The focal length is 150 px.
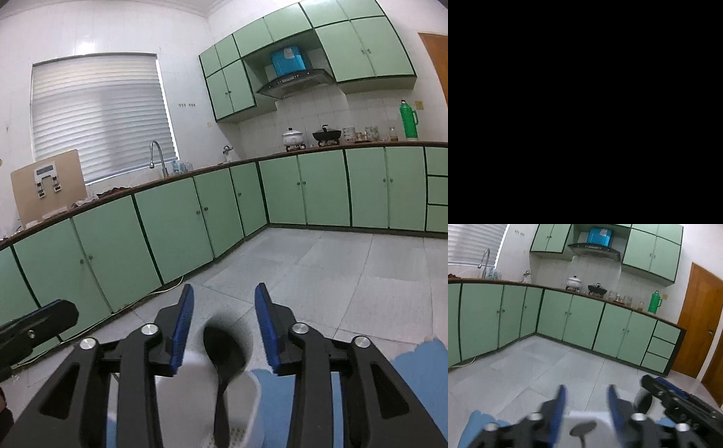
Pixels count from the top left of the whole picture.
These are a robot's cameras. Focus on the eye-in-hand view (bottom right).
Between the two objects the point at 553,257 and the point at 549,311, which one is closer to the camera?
the point at 549,311

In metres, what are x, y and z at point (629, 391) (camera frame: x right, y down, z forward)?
(0.452, 0.560, 1.409)

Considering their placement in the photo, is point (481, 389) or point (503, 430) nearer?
point (503, 430)

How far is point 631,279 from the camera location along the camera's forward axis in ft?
7.594

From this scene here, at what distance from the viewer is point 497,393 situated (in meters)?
0.905

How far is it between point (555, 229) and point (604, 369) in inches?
92.68

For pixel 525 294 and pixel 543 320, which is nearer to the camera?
pixel 525 294

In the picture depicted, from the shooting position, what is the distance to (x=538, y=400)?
985mm

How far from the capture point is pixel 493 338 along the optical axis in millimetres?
1361

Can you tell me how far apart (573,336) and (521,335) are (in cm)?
74.9

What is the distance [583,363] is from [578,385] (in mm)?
484

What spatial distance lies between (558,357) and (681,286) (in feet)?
7.615

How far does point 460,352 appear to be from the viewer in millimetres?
973

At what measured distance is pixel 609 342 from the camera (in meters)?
2.055

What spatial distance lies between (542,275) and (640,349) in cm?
223.0

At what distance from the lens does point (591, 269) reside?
8.039 ft

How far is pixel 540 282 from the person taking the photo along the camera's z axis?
2.719 metres

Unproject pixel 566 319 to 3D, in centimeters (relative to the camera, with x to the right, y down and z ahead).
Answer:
(-27.6, -24.2, 215.5)

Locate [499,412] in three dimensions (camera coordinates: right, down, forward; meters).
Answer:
(-0.562, 0.477, 0.745)

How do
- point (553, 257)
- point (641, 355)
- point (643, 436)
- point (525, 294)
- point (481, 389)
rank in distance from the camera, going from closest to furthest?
point (643, 436) < point (481, 389) < point (525, 294) < point (641, 355) < point (553, 257)

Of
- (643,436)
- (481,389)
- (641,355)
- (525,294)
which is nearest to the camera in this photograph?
(643,436)

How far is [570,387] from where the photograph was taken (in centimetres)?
124.5

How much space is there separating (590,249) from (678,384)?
7.898 ft
